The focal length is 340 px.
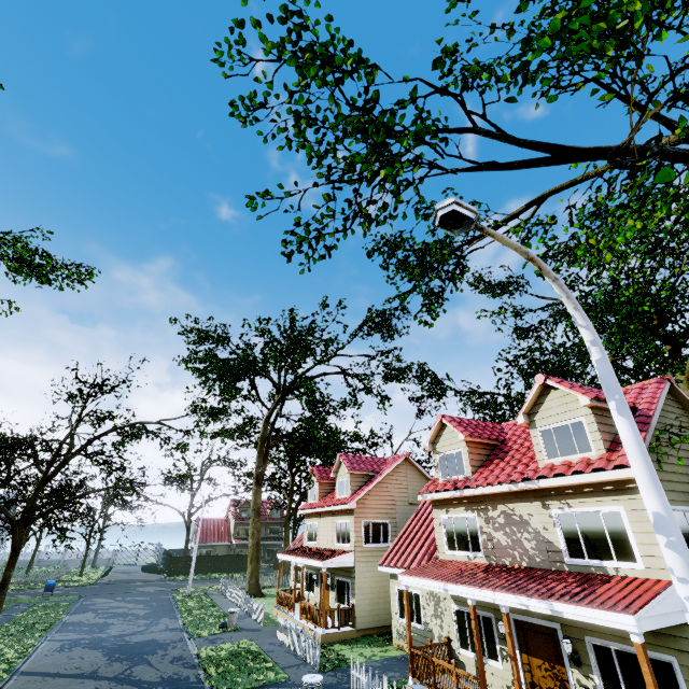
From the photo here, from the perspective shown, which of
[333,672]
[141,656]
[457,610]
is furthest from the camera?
[141,656]

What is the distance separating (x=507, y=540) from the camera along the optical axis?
11570mm

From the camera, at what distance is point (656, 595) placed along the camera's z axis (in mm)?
7324

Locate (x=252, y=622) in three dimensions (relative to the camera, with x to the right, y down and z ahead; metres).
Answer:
(-5.71, 17.25, 21.36)

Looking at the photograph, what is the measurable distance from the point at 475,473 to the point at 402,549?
7.14 m

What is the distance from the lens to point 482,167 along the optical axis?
264 inches

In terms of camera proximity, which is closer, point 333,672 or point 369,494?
point 333,672

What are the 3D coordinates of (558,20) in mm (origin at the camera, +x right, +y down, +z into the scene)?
(2197, -3325, 3541)

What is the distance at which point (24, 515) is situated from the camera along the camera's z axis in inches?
667

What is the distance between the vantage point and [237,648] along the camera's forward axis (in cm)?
1630

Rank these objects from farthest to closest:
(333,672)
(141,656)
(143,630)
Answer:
(143,630) → (141,656) → (333,672)

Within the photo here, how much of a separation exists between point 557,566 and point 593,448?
3.63 metres

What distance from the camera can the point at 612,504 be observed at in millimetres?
9180

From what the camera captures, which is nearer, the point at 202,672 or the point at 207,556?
the point at 202,672

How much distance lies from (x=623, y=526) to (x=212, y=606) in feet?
93.2

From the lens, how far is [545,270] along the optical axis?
4805mm

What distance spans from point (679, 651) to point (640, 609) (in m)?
2.01

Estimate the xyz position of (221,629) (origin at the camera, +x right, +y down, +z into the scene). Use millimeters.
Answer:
(-7072, 16338, 19766)

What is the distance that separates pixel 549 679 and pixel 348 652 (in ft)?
31.3

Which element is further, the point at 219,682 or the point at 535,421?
the point at 219,682

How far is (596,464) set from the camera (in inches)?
366

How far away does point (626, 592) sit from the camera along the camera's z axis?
7.71 m

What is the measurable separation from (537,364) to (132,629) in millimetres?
33505
